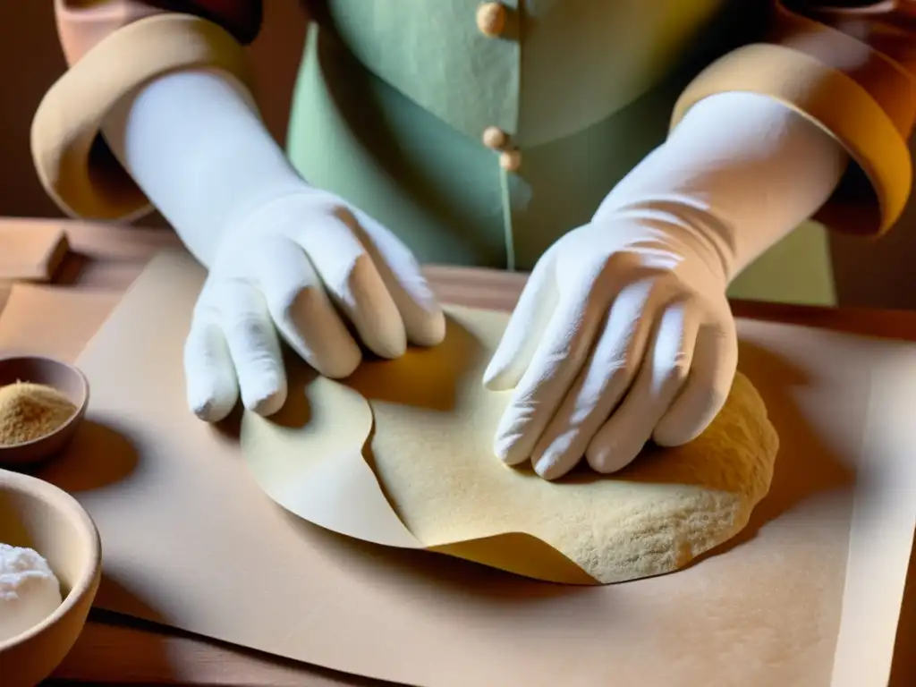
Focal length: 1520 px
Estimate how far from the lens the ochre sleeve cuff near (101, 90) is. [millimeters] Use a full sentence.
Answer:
The distance from the camera to the ochre sleeve cuff near (101, 90) is 883 millimeters.
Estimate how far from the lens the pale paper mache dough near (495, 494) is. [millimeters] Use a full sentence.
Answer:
The distance from the camera to the pale paper mache dough near (495, 494) is 741 millimeters.
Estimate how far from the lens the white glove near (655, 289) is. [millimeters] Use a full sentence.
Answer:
The distance from the camera to the white glove near (655, 289) is 768 millimeters.
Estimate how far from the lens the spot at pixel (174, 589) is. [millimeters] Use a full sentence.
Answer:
The distance from the camera to the spot at pixel (174, 589) is 697 millimeters.
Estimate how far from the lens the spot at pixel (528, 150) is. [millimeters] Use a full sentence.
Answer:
The distance from the camera to the spot at pixel (528, 150) is 926 millimeters.
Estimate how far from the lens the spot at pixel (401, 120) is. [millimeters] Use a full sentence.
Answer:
The distance from the camera to the spot at pixel (401, 120) is 945 millimeters.
